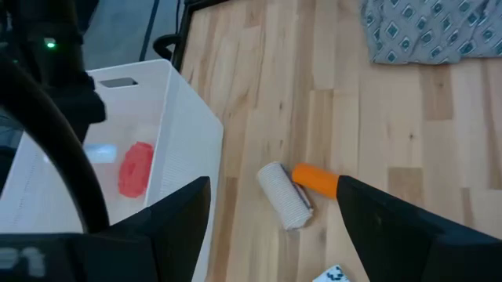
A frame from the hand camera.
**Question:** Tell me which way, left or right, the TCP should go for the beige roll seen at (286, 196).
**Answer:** right

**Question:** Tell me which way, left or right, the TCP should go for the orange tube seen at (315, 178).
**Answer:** right

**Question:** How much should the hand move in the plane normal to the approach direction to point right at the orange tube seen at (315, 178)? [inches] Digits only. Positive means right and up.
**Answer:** 3.5, -5.4

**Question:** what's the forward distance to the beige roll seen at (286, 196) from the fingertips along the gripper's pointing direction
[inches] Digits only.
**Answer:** 10.4

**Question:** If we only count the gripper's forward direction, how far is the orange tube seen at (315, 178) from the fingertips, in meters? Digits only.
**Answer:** 0.269

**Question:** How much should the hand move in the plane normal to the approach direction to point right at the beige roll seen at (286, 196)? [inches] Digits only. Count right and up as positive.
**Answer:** 1.7, -6.6

